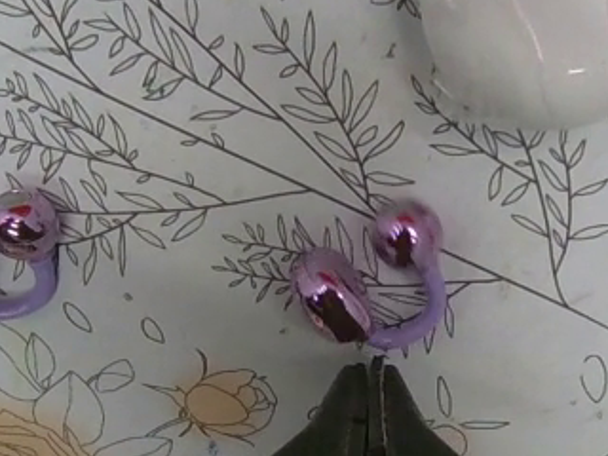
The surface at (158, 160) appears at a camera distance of 5.6 inches.
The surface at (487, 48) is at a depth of 4.2 inches.
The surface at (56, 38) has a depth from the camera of 5.5 inches.
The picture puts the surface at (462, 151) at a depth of 5.3 inches.
